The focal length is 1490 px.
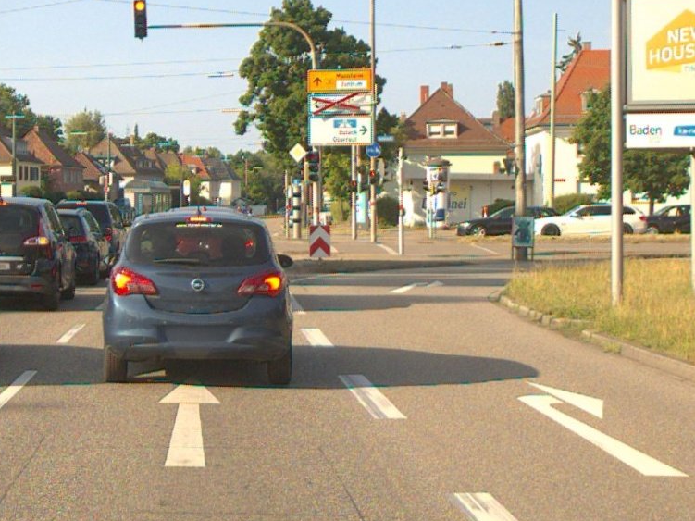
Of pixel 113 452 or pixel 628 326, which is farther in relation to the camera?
pixel 628 326

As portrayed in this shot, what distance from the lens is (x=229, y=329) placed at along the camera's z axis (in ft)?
42.3

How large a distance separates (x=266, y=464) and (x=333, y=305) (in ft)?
49.1

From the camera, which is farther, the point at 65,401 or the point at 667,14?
the point at 667,14

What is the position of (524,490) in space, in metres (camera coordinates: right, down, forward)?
(0.97, 1.21, 8.47)

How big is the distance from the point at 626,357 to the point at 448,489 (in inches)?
331

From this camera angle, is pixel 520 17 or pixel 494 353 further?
pixel 520 17

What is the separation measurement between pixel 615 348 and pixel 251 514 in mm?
10715

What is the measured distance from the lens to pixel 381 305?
79.5 feet

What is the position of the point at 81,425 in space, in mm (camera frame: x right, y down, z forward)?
(-1866, 1107, 10410)

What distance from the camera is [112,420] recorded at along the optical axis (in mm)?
10818

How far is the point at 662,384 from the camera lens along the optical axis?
14.0 m

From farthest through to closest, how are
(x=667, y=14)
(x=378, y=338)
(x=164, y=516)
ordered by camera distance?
(x=667, y=14) → (x=378, y=338) → (x=164, y=516)

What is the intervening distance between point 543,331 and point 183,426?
9.99 metres

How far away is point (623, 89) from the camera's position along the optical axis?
2200 centimetres

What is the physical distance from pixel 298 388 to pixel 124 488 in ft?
16.3

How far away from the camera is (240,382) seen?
13205 mm

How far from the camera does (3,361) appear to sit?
14596 millimetres

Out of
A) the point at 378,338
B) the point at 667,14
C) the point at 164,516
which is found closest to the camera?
the point at 164,516

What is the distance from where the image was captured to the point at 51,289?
2203 centimetres

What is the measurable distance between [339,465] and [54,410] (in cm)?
299

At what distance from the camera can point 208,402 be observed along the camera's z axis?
11899mm

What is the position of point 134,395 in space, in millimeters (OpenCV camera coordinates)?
(-1759, 1068, 12306)
